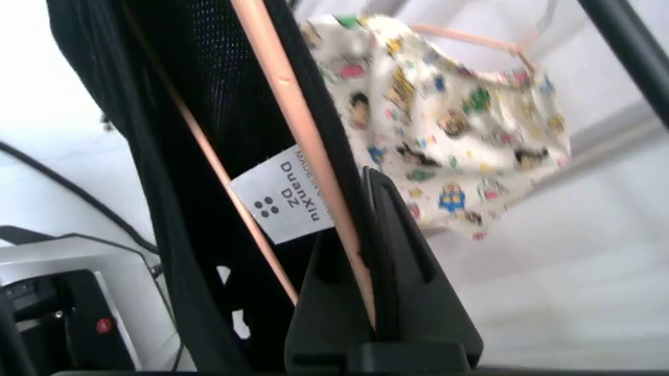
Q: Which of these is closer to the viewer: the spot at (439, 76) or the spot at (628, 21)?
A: The spot at (628, 21).
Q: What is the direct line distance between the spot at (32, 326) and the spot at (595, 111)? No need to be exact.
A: 123 cm.
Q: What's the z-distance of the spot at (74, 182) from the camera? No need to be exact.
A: 100 cm.
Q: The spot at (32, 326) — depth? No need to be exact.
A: 73 cm.
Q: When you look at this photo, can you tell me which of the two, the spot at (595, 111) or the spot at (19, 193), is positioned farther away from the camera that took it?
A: The spot at (19, 193).
